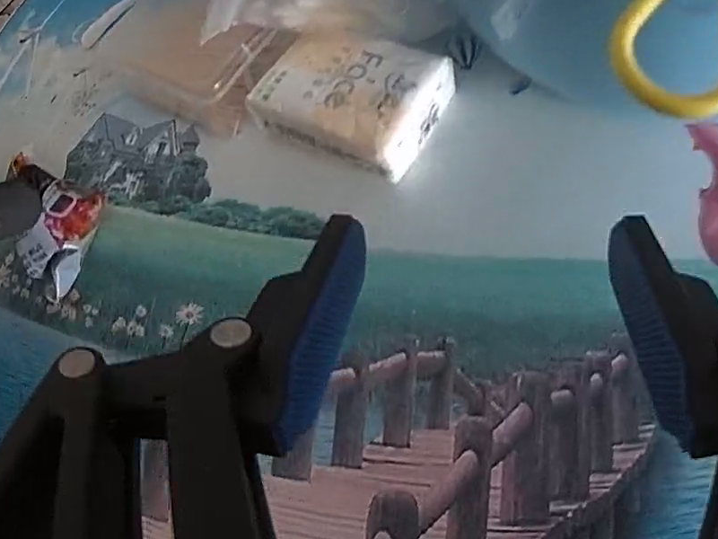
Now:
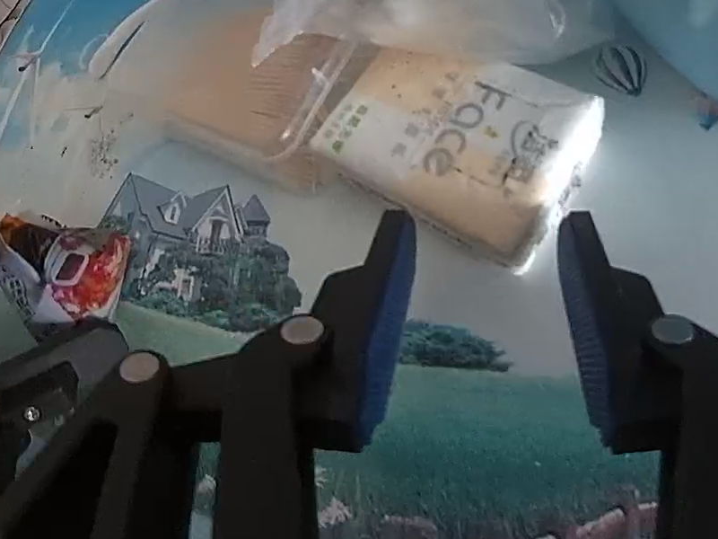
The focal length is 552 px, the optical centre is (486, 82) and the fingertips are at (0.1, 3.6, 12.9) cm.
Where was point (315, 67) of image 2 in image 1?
[244, 43]
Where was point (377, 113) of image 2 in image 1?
[294, 74]
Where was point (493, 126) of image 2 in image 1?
[372, 76]
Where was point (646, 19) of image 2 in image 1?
[464, 8]
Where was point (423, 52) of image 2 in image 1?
[325, 33]
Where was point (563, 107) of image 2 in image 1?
[421, 63]
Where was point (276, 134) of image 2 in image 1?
[211, 84]
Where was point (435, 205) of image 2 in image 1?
[331, 126]
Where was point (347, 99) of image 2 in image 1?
[274, 67]
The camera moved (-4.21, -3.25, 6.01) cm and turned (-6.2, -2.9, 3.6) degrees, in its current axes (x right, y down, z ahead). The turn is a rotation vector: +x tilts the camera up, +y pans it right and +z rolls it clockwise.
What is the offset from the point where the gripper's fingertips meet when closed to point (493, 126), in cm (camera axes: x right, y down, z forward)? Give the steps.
Match in image 1: (372, 76)
Lens distortion: small
Corrected for the turn = (372, 76) rotated by (6.2, 2.9, -3.6) degrees = (398, 23)
Parallax in y = 23 - 126 = -103 px
Pixels from centre = 23 - 82 = -59 px
Depth = (focal length × move down - pixels from centre × move ahead) / parallax = (552 × (-3.25) - (-59) × 6.01) / (-103) = (-1794 - (-354.59)) / (-103) = -1439.41 / (-103) = 14.0 cm
Right of the camera = (x - centre x) × depth / focal length = (493 - 486) × 14.0 / 552 = 0.2 cm
Down from the camera = (y - centre y) × depth / focal length = (126 - 82) × 14.0 / 552 = 1.1 cm
From the fingertips = (right, down, depth) - fingertips = (0.2, 1.1, 14.0) - (0.1, 3.6, 12.9) = (0.1, -2.5, 1.1) cm
If I closed now, would that point be between the fingertips? no
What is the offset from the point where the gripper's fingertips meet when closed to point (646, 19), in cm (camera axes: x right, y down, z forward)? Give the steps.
Match in image 1: (464, 8)
Lens distortion: small
Corrected for the turn = (464, 8) rotated by (6.2, 2.9, -3.6) degrees = (485, -53)
Parallax in x = 485 - 646 = -161 px
Pixels from centre = 485 - 486 = -1 px
Depth = (focal length × move right - pixels from centre × move ahead) / parallax = (552 × (-4.21) - (-1) × 6.01) / (-161) = (-2323.92 - (-6.01)) / (-161) = -2317.91 / (-161) = 14.4 cm
Right of the camera ≈ 4.3 cm
Down from the camera ≈ -1.7 cm
From the fingertips = (right, down, depth) - fingertips = (4.3, -1.7, 14.4) - (0.1, 3.6, 12.9) = (4.2, -5.3, 1.5) cm
If I closed now, would that point be between the fingertips? no
